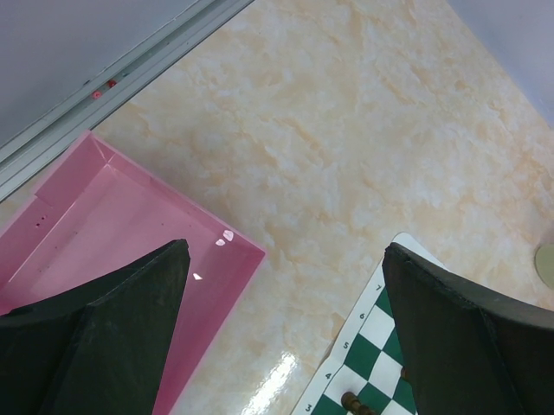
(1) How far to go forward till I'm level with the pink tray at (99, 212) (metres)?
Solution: 0.110 m
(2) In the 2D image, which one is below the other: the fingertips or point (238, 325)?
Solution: point (238, 325)
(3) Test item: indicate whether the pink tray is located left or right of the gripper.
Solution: left
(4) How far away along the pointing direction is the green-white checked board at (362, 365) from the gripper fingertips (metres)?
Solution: 0.025 m
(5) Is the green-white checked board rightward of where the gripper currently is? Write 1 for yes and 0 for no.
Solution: 1
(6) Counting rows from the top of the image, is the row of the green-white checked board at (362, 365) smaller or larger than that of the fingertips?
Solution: larger
